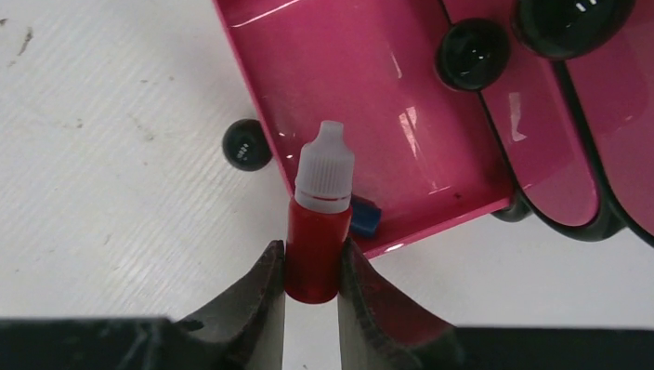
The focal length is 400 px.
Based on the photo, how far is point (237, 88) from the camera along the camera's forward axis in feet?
0.838

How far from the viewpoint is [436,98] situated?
26.1 cm

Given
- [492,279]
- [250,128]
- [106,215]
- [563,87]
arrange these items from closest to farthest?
[563,87], [250,128], [106,215], [492,279]

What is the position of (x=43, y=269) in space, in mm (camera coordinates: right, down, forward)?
(-180, 53, 246)

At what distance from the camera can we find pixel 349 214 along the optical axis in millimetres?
128

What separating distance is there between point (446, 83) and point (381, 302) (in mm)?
124

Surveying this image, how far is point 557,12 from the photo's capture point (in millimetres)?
112

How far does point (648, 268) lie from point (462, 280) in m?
0.147

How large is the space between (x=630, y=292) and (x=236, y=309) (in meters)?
0.336

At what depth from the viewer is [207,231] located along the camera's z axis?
258 millimetres

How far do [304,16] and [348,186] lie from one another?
16.6 centimetres

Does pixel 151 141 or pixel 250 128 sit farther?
pixel 151 141

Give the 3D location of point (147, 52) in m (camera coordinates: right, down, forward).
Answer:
(-0.111, -0.082, 0.247)

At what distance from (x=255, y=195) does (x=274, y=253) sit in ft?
0.470

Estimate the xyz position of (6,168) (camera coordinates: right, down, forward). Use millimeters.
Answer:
(-197, -10, 240)

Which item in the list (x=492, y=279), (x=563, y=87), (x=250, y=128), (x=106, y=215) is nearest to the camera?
(x=563, y=87)

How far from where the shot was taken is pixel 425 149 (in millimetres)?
264

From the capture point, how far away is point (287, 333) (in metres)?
0.270

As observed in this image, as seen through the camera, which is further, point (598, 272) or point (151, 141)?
point (598, 272)

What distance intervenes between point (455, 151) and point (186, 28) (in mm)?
187

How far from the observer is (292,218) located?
0.414ft

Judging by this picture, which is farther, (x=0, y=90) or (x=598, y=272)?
(x=598, y=272)

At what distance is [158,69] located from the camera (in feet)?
0.814
